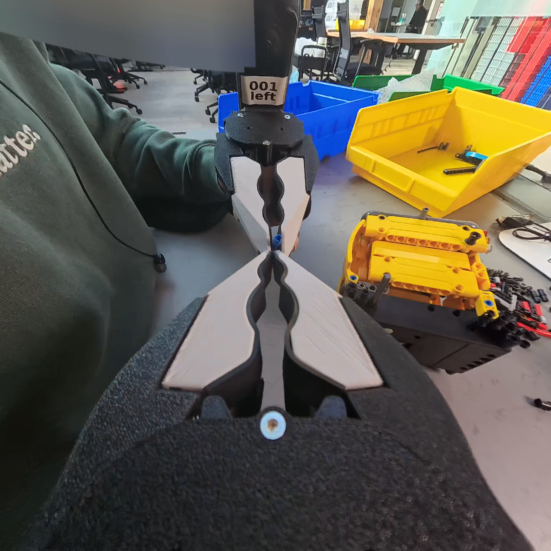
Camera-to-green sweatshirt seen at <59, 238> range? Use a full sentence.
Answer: From the look of it, the green sweatshirt seen at <59, 238> is 17.0 centimetres from the camera.
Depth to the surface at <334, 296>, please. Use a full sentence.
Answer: From the look of it, the surface at <334, 296> is 9.6 centimetres from the camera.
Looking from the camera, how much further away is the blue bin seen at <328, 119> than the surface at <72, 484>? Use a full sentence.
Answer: In this image, the blue bin seen at <328, 119> is behind the surface at <72, 484> by roughly 39.0 centimetres.
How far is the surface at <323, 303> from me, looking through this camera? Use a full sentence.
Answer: In camera coordinates, the surface at <323, 303> has a depth of 9.3 centimetres.
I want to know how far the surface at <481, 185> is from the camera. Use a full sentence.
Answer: The distance between the lens and the surface at <481, 185> is 34.3 centimetres.
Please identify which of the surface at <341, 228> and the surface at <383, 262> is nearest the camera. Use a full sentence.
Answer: When the surface at <341, 228> and the surface at <383, 262> are compared by distance to the camera, the closer is the surface at <383, 262>.
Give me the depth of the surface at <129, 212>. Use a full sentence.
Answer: The range from the camera to the surface at <129, 212> is 25.1 centimetres.
